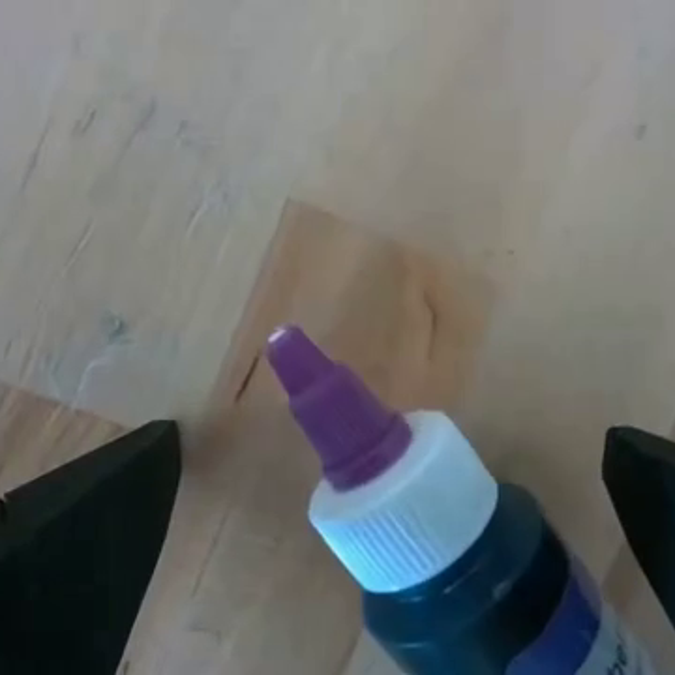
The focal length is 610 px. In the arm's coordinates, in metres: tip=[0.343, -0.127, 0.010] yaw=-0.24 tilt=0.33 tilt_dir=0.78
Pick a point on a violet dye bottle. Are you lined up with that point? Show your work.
Violet dye bottle: at (456, 544)
Spot straight below the gripper: (395, 448)
Error right in the picture ≈ 0.001 m
Error up in the picture ≈ -0.007 m
Picture right, in the arm's axes = (cos(yaw), sin(yaw)) = (cos(-0.24), sin(-0.24)) = (0.971, -0.238)
Picture up, in the arm's axes = (-sin(yaw), cos(yaw)) = (0.238, 0.971)
Move = error right · picture right + error up · picture up = 0.001 · (0.971, -0.238) + (-0.007) · (0.238, 0.971) = (-0.001, -0.007) m
Target = tip + move = (0.343, -0.127) + (-0.001, -0.007) = (0.342, -0.134) m
Distance to move = √((-0.001)² + (-0.007)²) = 0.007 m
Lined up (within 0.02 m)? 0.007 < 0.02, so yes
